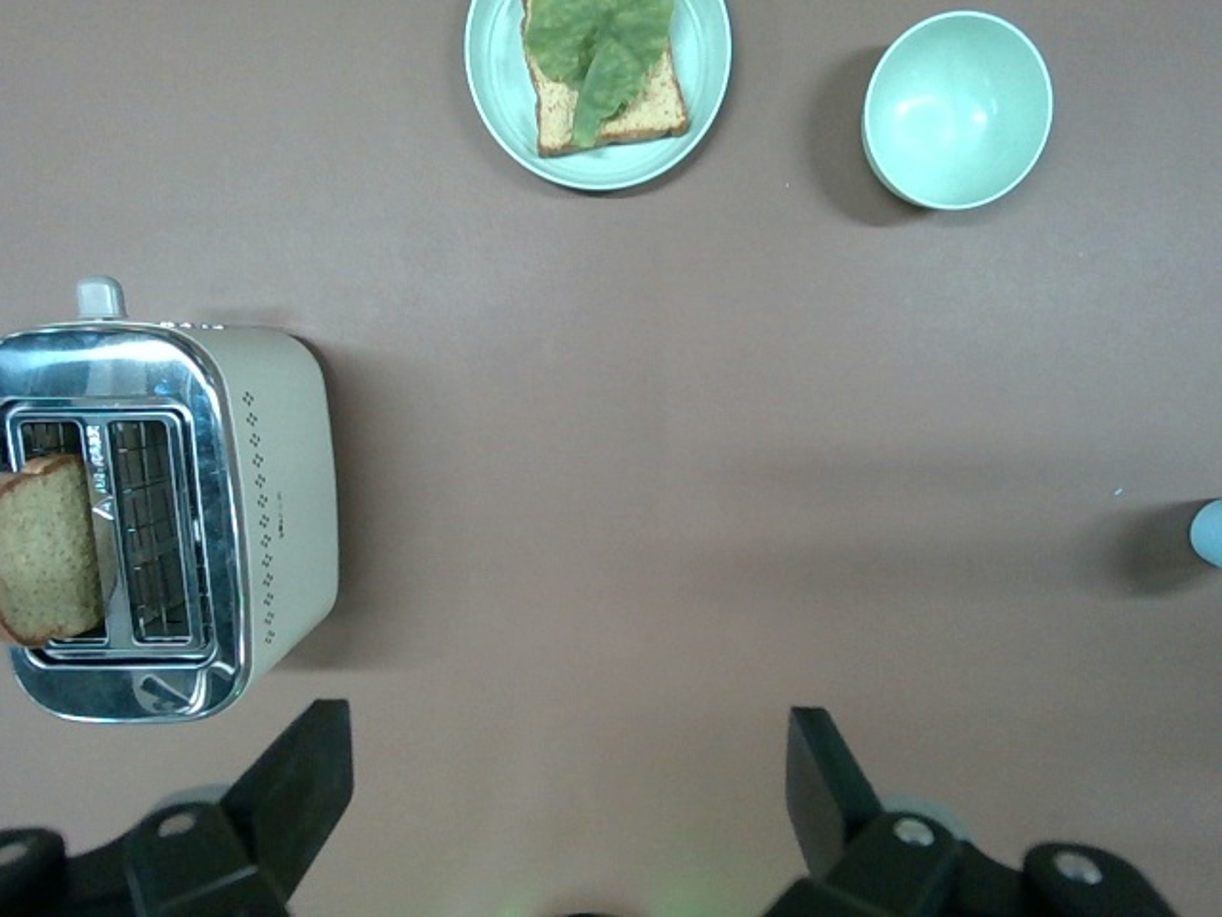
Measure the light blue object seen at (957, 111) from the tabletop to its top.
4.3 cm
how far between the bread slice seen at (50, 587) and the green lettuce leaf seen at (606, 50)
50.7 cm
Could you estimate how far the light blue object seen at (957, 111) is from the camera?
56.3 cm
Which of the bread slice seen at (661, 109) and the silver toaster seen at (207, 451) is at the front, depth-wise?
the silver toaster
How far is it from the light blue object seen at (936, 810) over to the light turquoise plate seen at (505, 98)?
71.2 cm
